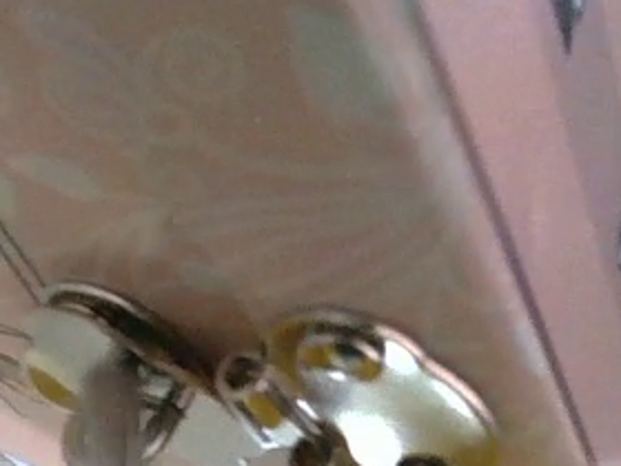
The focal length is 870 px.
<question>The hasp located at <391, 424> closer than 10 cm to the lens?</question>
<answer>yes</answer>
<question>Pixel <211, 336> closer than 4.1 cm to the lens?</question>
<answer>no</answer>
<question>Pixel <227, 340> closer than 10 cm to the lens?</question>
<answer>yes</answer>
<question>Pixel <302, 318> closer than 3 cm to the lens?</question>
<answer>no</answer>
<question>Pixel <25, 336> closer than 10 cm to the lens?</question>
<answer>yes</answer>
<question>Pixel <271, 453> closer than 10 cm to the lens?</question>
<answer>yes</answer>
